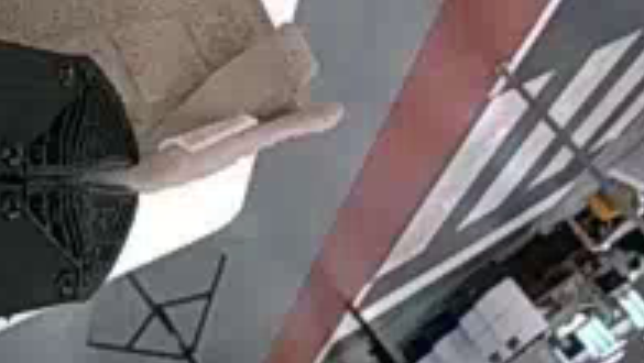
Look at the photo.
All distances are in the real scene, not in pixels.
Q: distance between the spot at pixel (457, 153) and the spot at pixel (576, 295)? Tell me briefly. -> I'd say 6.44 m.
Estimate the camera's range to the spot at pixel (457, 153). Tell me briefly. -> Its depth is about 4.28 m.
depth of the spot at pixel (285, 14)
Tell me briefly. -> Looks like 0.63 m.
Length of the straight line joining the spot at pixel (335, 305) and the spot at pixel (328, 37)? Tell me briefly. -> ~3.34 m
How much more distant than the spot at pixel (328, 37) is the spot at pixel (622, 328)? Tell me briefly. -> 9.32 m.
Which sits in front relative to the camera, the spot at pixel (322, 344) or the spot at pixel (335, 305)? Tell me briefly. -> The spot at pixel (335, 305) is the nearer one.
